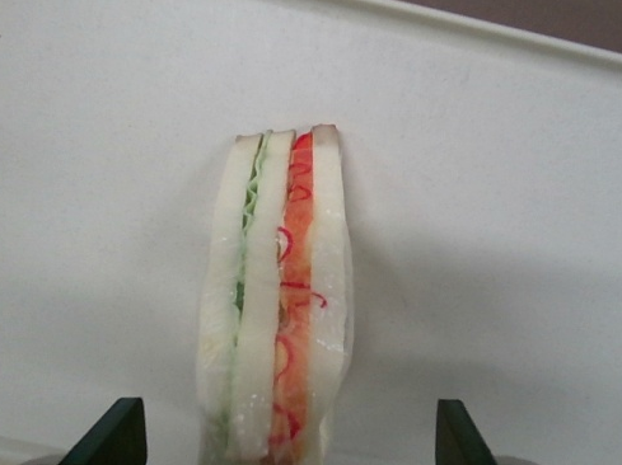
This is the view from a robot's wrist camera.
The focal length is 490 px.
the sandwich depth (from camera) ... 0.163 meters
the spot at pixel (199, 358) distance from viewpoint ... 0.159 meters
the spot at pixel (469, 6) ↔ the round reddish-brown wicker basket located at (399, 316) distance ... not in frame
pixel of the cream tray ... (533, 191)
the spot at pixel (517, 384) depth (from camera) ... 0.237 meters
